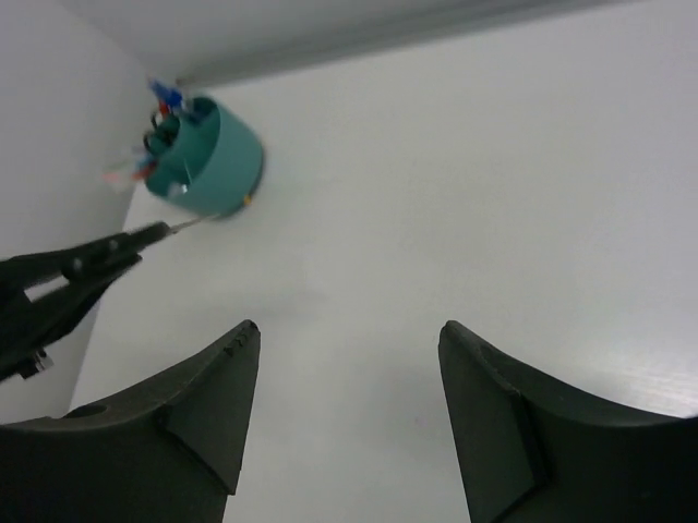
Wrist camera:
Operator: lateral delta fingertips to the round teal plastic organiser cup
Use a full sentence.
Robot: The side-to-side move that centers the gripper on the round teal plastic organiser cup is 16.3 cm left.
Operator: If we only count the gripper's forward direction, how far is the round teal plastic organiser cup from the fingertips? Use a full sentence.
Robot: Projected onto the approach axis, the distance from the fingertips to the round teal plastic organiser cup comes to 35.7 cm.
